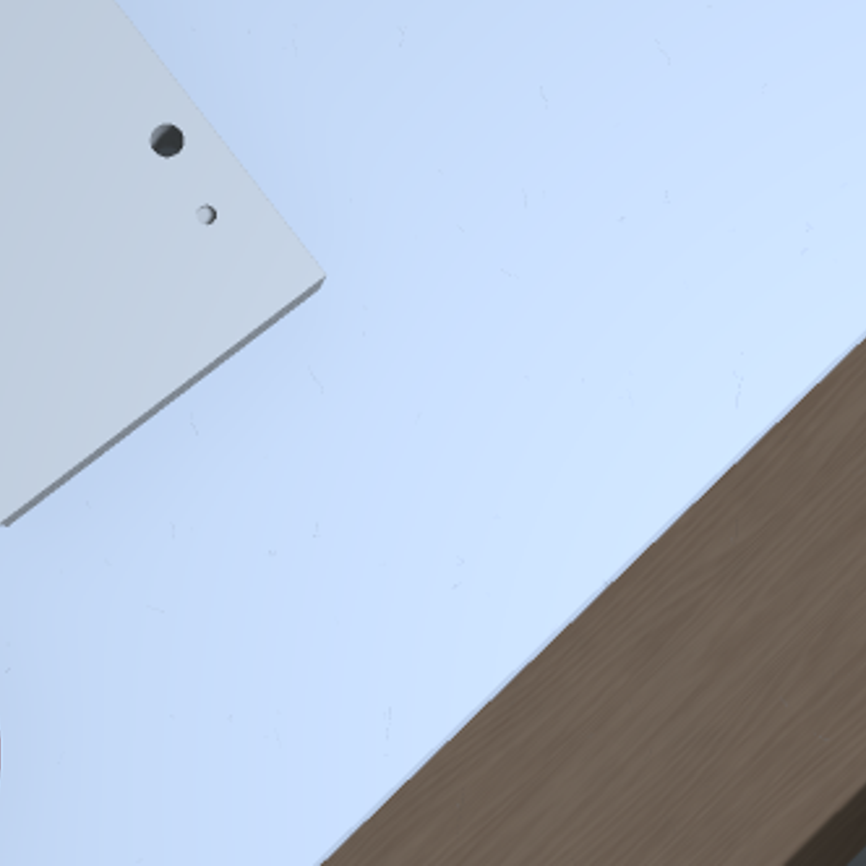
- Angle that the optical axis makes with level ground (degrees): 84
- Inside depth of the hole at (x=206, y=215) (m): 0.005
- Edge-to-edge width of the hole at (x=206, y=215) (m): 0.007
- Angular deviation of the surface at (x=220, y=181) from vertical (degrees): 90
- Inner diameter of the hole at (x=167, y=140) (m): 0.011
